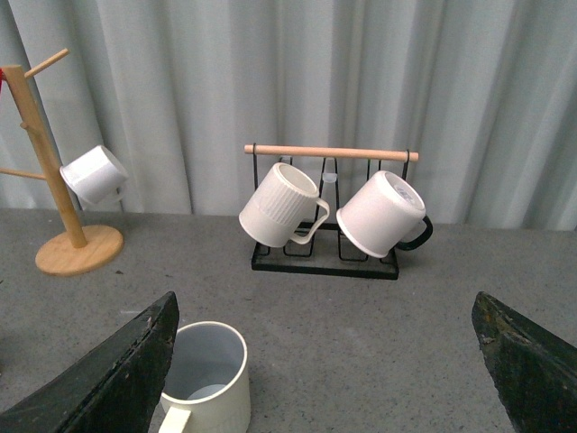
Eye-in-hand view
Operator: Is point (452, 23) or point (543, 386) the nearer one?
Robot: point (543, 386)
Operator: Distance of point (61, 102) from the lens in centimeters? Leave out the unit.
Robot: 58.5
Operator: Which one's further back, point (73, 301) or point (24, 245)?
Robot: point (24, 245)
